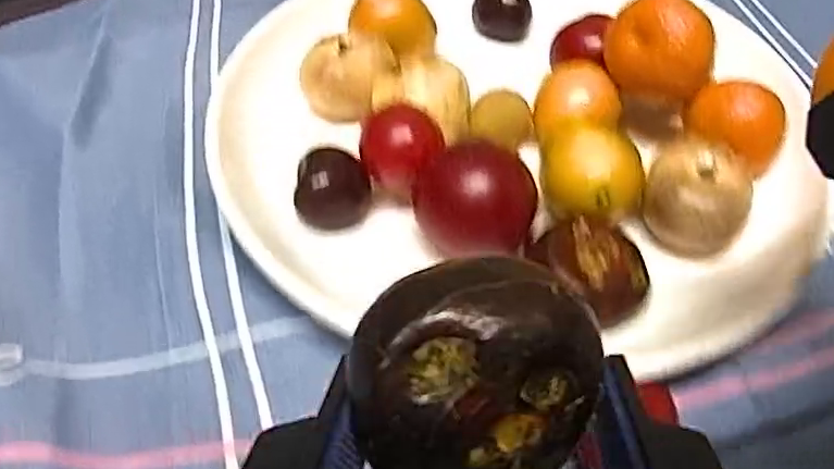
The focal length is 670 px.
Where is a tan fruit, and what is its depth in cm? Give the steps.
Position in the image: (344, 66)
Edge pixels: (318, 113), (370, 34)
Span in the image = √((370 − 318)² + (113 − 34)²) = 95 px
Physical span ≈ 3.9 cm
Depth = focal length × physical span ÷ span in the image = 670 × 3.9 ÷ 95 = 27.5 cm
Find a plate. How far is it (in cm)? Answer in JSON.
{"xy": [706, 307], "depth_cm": 21.9}
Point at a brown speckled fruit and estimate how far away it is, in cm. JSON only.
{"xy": [476, 361], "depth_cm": 9.3}
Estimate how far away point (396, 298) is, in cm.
9.9
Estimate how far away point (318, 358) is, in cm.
20.6
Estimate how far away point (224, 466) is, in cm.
18.0
